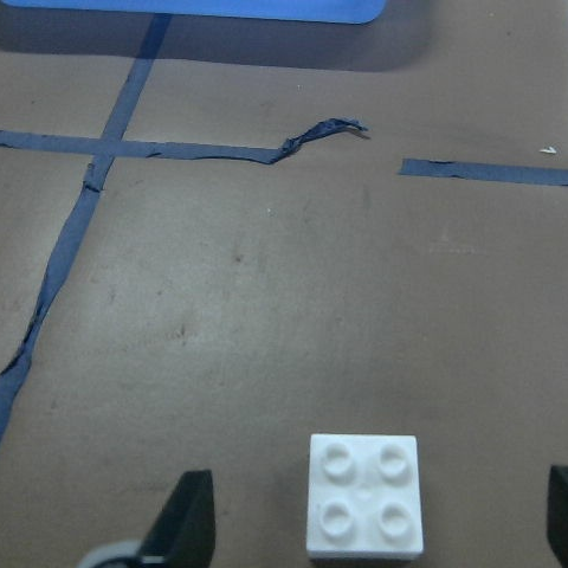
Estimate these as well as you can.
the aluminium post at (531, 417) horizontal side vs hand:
not in this picture
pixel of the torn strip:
(311, 136)
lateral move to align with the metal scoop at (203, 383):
not in this picture
